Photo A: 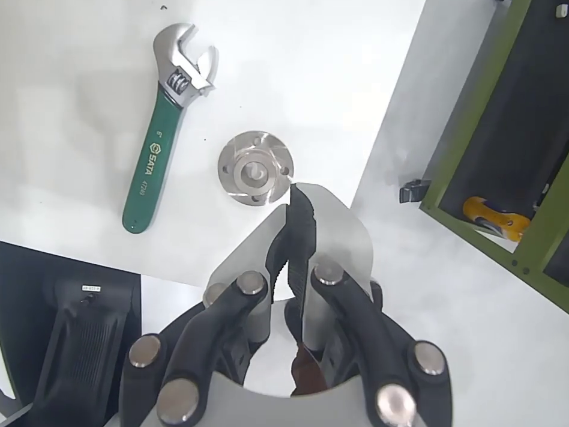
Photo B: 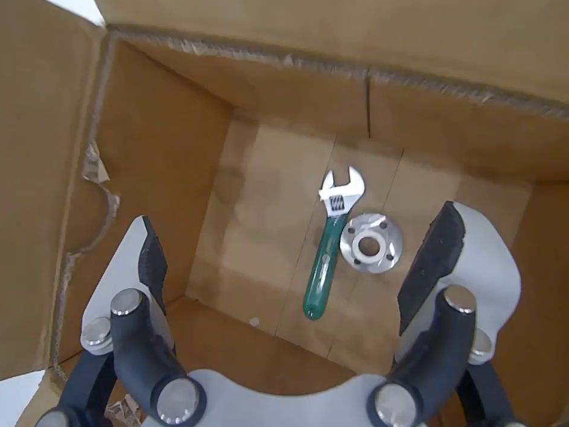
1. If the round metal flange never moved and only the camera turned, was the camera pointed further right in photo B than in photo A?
no
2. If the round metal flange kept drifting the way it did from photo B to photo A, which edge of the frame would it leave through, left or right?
left
